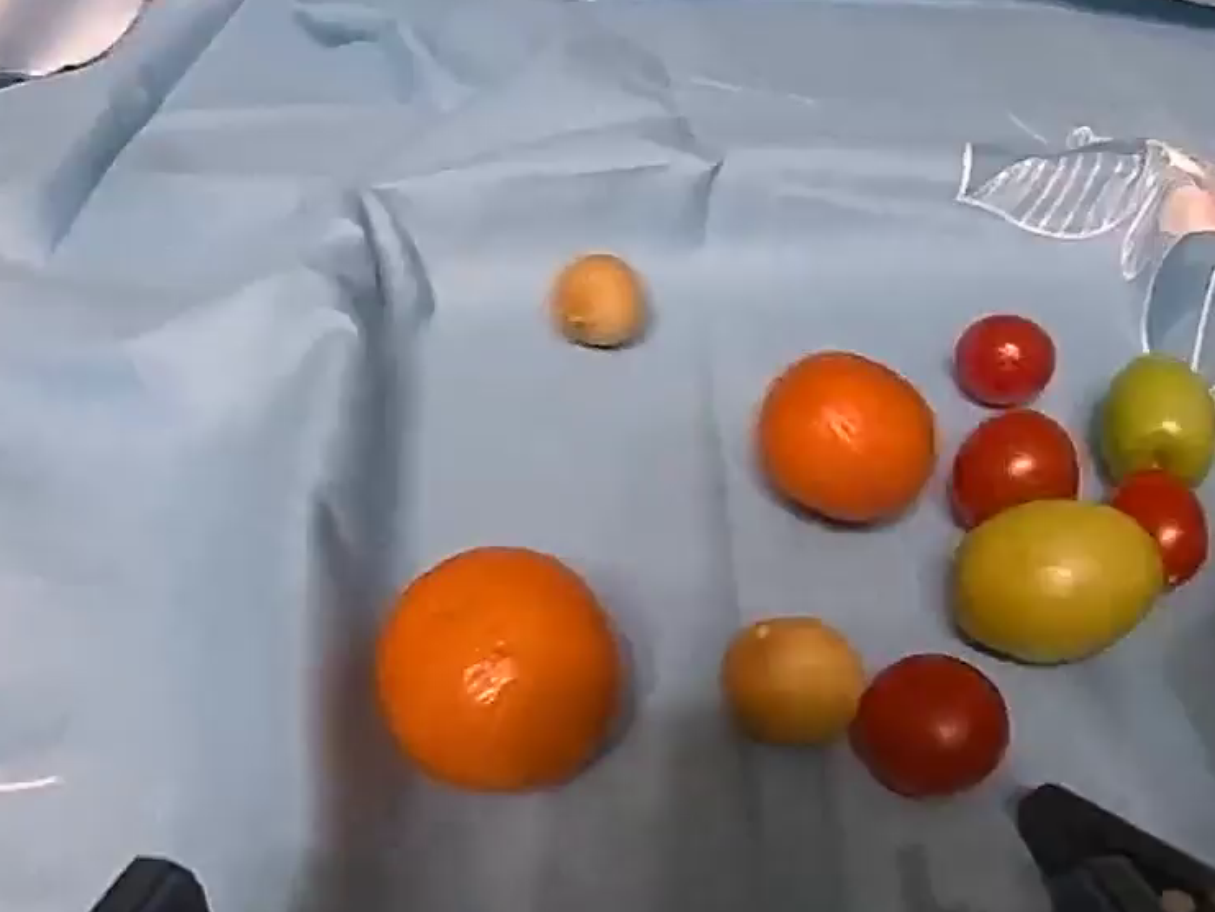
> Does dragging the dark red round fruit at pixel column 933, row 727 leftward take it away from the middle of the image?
no
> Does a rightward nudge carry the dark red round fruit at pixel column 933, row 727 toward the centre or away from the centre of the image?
away from the centre
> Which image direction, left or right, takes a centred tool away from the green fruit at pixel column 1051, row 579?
left
